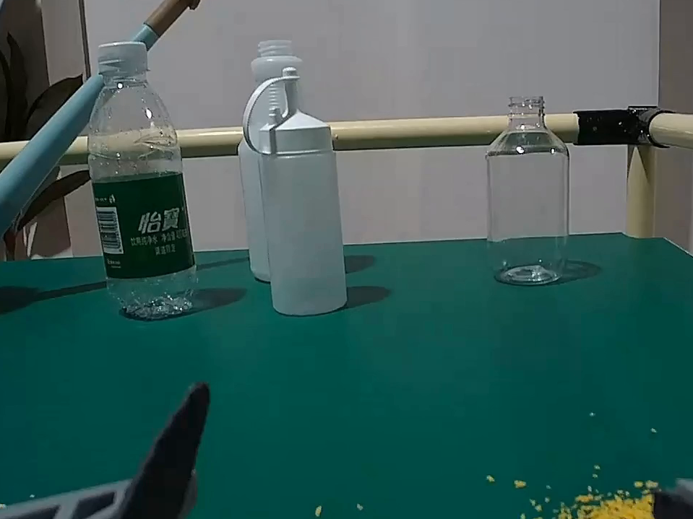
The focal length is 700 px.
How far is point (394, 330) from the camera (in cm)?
43.3
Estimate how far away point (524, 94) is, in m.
1.477
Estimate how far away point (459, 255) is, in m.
0.624
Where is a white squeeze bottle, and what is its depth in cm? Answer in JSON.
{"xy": [291, 142], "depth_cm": 44.4}
